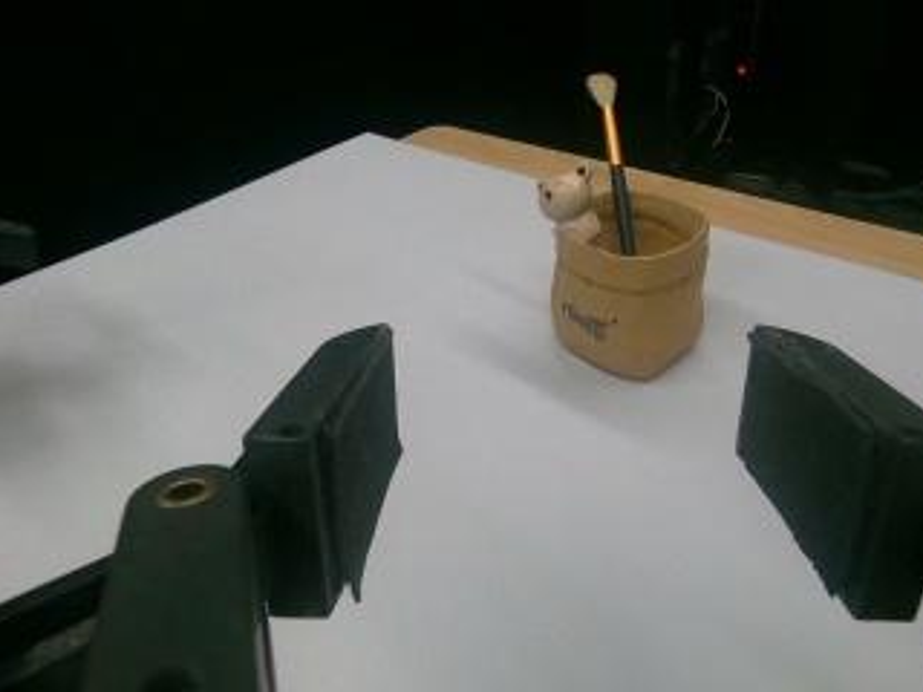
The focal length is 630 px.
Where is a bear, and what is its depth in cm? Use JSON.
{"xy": [563, 191], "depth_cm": 30.7}
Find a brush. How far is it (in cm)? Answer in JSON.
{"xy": [604, 87], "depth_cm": 34.4}
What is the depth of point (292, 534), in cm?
7.3
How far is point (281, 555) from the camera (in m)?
0.074
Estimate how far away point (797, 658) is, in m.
0.217
